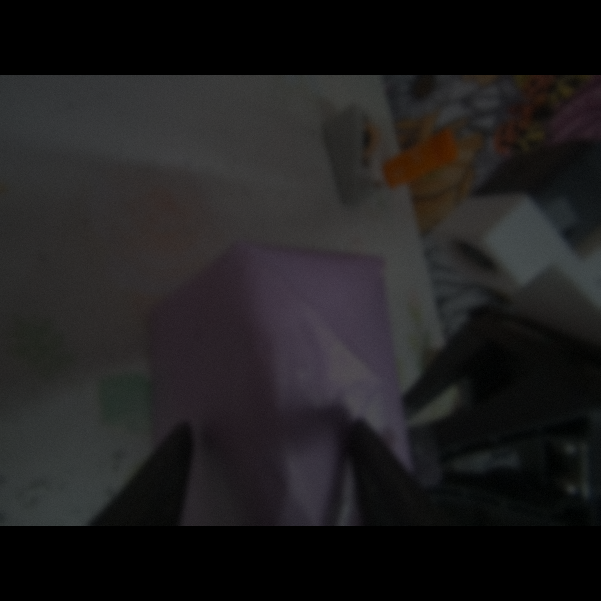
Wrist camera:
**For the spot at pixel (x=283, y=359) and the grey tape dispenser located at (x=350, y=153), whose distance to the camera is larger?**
the grey tape dispenser located at (x=350, y=153)

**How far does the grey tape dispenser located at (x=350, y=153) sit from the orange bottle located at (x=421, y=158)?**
0.181 meters

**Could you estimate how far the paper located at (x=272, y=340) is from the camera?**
0.077 meters

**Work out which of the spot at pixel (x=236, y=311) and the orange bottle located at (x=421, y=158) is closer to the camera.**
the spot at pixel (x=236, y=311)

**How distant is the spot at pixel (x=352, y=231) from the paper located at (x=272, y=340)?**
0.341 meters

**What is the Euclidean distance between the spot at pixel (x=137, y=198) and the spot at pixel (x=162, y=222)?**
0.022 meters

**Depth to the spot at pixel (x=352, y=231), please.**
0.389 meters

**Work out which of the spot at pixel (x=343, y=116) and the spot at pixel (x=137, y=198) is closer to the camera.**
the spot at pixel (x=137, y=198)

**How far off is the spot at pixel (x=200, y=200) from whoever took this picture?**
0.208 meters

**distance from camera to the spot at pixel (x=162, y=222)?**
0.182 meters

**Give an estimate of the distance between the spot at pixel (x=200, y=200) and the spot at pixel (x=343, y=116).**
0.258 meters

